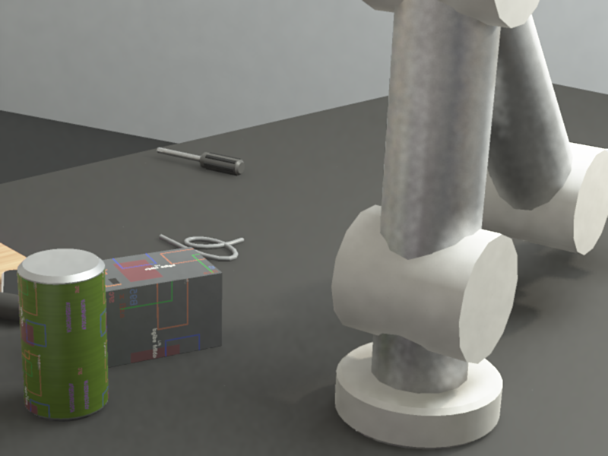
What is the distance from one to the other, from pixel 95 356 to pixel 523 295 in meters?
0.47

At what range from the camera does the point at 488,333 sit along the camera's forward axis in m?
0.89

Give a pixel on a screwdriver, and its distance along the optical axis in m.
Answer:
(210,161), 1.542 m

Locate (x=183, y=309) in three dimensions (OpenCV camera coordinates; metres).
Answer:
(-0.105, 0.071, 1.015)

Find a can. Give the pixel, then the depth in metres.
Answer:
(63, 334), 0.880 metres

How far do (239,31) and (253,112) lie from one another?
0.855ft

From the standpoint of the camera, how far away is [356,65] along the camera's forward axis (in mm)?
3545

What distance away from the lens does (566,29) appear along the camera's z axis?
126.05 inches

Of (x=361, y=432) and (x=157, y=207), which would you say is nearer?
(x=361, y=432)

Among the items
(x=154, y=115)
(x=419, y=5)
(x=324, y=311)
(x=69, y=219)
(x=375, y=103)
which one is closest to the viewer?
(x=419, y=5)

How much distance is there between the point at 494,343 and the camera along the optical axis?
907mm

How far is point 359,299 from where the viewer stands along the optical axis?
0.89 meters

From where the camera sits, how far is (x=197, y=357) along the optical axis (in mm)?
1023

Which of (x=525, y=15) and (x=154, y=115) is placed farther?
(x=154, y=115)

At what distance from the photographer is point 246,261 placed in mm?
1246

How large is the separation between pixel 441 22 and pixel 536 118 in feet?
0.62

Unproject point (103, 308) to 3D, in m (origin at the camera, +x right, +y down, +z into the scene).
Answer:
(-0.155, 0.062, 0.903)

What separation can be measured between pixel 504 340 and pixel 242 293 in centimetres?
26.3

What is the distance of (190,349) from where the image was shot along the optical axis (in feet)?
3.38
